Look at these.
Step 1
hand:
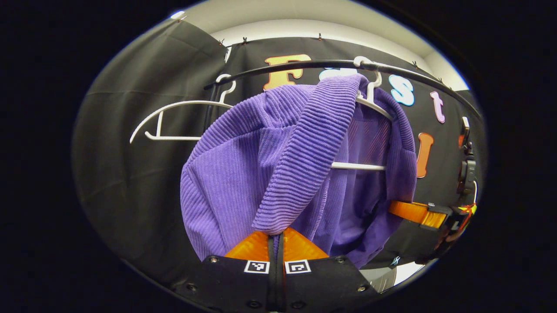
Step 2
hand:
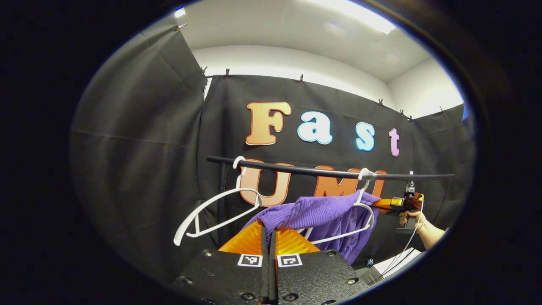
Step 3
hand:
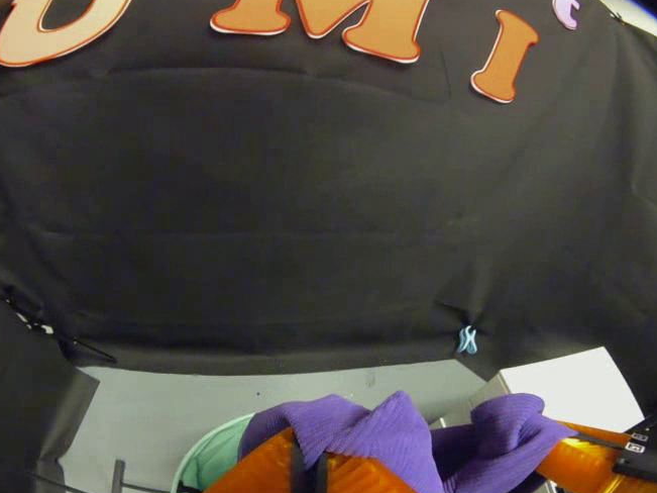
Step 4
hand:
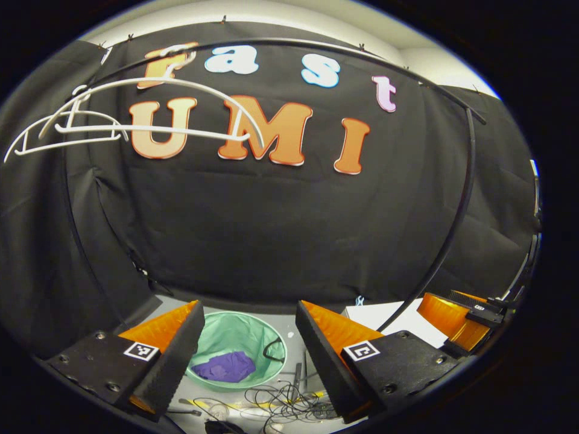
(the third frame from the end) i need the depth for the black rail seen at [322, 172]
approximately 27.3 cm

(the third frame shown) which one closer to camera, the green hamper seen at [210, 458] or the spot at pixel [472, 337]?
the green hamper seen at [210, 458]

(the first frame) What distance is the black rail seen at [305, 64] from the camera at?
approximately 17.7 cm

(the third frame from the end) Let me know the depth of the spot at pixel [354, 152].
approximately 76.0 cm

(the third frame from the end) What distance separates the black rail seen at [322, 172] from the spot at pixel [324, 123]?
approximately 60.8 cm

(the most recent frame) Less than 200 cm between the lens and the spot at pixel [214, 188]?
yes

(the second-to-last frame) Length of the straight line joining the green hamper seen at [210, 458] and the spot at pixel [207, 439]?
approximately 5.4 cm

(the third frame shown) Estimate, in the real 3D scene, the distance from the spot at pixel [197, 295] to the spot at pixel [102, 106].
approximately 55.8 cm

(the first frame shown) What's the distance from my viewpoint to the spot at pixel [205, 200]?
approximately 10.6 cm

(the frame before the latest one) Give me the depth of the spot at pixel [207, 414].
approximately 81.5 cm

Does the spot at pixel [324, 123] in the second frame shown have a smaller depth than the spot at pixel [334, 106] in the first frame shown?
no

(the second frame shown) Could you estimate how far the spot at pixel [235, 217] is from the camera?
approximately 32.0 cm

